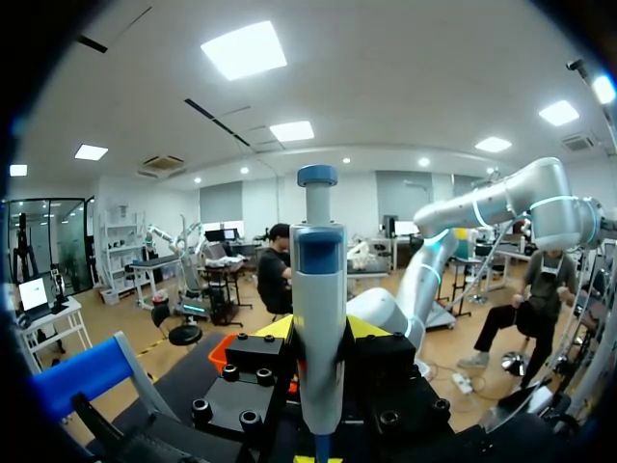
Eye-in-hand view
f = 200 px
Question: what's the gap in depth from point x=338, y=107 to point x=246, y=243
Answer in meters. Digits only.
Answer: 2.98

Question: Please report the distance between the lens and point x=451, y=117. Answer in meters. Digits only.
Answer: 2.02

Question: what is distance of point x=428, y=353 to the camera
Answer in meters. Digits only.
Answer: 1.48

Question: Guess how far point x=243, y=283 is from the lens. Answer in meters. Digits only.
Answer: 4.07

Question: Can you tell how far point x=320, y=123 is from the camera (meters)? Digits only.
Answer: 2.66

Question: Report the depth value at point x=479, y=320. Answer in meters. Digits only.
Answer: 1.79

